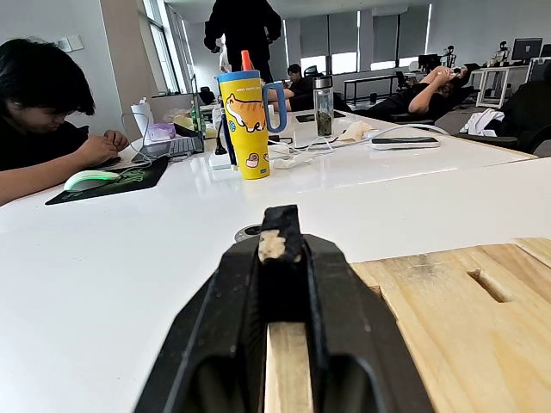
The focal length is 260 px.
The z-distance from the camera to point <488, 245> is 209 mm.
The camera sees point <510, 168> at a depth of 376 mm.
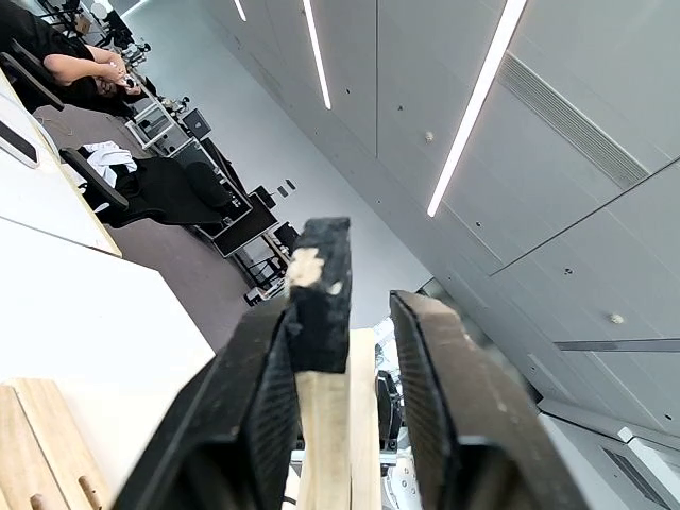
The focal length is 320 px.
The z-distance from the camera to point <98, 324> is 408 mm.
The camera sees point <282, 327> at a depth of 76 mm.
